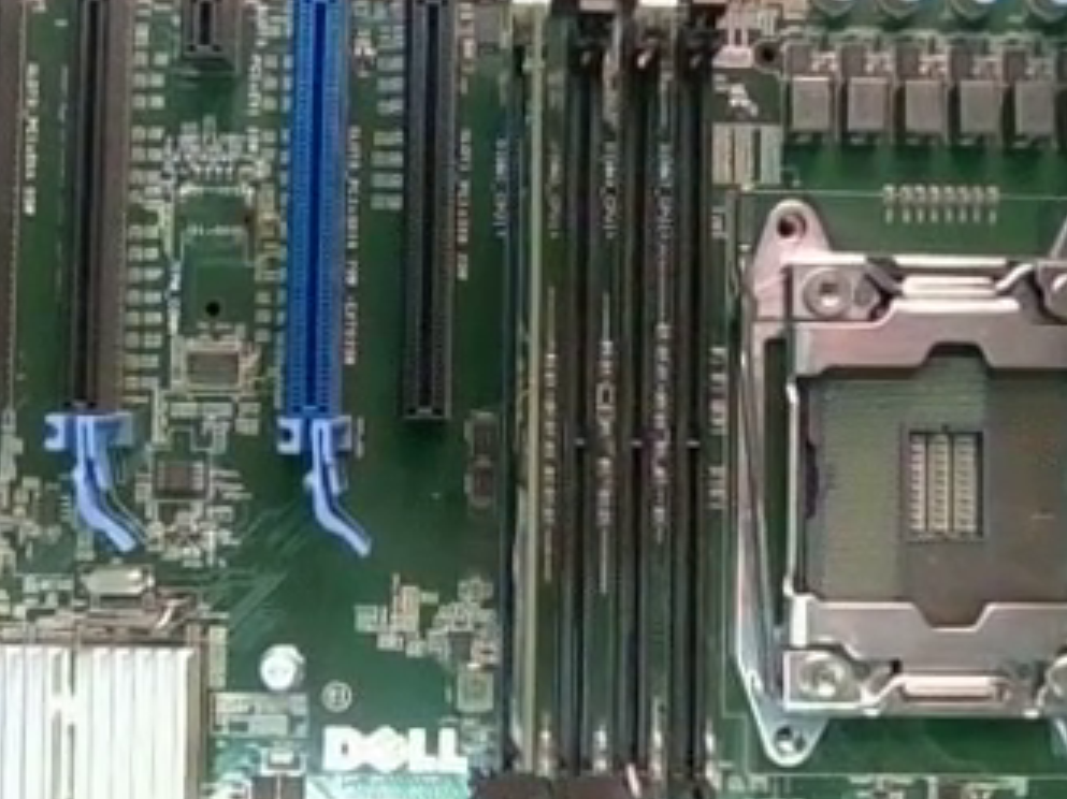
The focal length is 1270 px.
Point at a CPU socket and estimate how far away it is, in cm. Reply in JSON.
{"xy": [949, 497], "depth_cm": 23.3}
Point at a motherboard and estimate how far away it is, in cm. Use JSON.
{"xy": [552, 240], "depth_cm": 23.6}
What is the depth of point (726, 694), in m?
0.232
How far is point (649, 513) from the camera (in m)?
0.232
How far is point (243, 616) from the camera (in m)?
0.233
